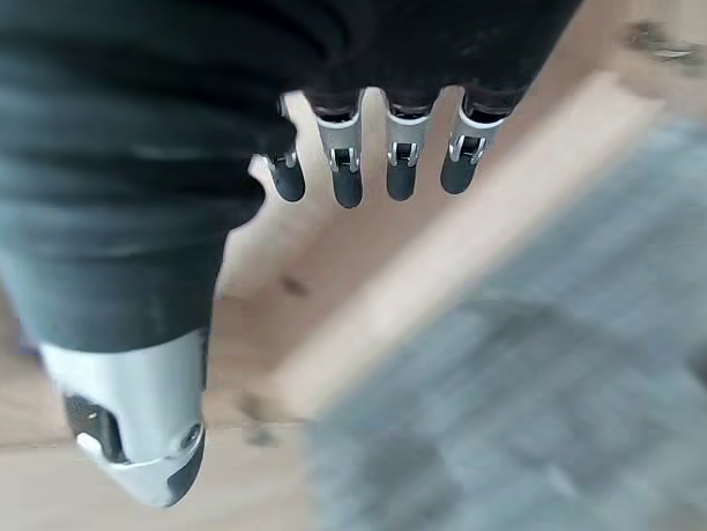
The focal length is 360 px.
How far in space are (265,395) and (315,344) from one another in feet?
0.520

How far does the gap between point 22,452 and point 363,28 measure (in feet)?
1.819

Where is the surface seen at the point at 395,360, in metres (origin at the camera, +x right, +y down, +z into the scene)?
(0.081, 0.183, 0.694)

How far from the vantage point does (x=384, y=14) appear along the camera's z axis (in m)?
0.060

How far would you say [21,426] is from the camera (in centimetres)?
39.9

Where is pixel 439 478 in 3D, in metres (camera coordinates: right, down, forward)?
(0.144, 0.355, 0.601)

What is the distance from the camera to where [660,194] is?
0.562 metres

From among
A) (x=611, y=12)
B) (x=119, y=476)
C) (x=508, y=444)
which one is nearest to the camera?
(x=119, y=476)

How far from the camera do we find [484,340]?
626 mm

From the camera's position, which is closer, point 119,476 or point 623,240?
point 119,476

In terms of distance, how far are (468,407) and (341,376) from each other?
0.764ft

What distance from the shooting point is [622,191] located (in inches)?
23.22

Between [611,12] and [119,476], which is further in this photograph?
[611,12]

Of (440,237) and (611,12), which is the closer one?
(611,12)

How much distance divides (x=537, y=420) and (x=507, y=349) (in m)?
0.111

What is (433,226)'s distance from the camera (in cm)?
66.1

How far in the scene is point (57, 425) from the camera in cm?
42.7

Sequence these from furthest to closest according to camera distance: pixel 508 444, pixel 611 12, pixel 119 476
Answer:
pixel 508 444
pixel 611 12
pixel 119 476

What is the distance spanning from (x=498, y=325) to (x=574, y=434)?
18.5cm

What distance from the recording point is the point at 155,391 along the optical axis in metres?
0.059

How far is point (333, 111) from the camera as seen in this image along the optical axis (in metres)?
0.112

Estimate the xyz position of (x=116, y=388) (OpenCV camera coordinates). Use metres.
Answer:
(-0.038, 0.020, 0.056)

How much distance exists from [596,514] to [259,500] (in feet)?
1.664
